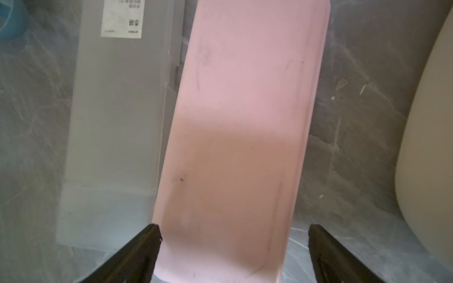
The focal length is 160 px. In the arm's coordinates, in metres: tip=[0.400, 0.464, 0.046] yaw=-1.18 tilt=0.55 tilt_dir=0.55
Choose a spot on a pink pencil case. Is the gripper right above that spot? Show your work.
Pink pencil case: at (240, 137)
Where the gripper would land: (231, 228)
Offset right in the image ≈ 0.005 m
Offset up in the image ≈ 0.054 m
Image right, in the arm's axes = (cos(yaw), sin(yaw)) = (cos(-1.18), sin(-1.18)) = (0.381, -0.925)
Image up, in the arm's axes = (-sin(yaw), cos(yaw)) = (0.925, 0.381)
Move = offset right · image right + offset up · image up = 0.005 · (0.381, -0.925) + 0.054 · (0.925, 0.381) = (0.052, 0.016) m
Goal = tip + move = (0.400, 0.464) + (0.052, 0.016) = (0.452, 0.480) m
Length of the move = √(0.052² + 0.016²) = 0.054 m
Lined up (within 0.02 m)? 0.054 ≥ 0.02, so no
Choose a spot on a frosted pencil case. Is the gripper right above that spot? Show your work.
Frosted pencil case: at (117, 122)
Where the gripper would land: (231, 228)
Offset right in the image ≈ -0.106 m
Offset up in the image ≈ 0.069 m
Image right, in the arm's axes = (cos(yaw), sin(yaw)) = (cos(-1.18), sin(-1.18)) = (0.381, -0.925)
Image up, in the arm's axes = (-sin(yaw), cos(yaw)) = (0.925, 0.381)
Move = offset right · image right + offset up · image up = -0.106 · (0.381, -0.925) + 0.069 · (0.925, 0.381) = (0.023, 0.124) m
Goal = tip + move = (0.400, 0.464) + (0.023, 0.124) = (0.423, 0.588) m
Length of the move = √(0.023² + 0.124²) = 0.126 m
Lined up (within 0.02 m)? 0.126 ≥ 0.02, so no
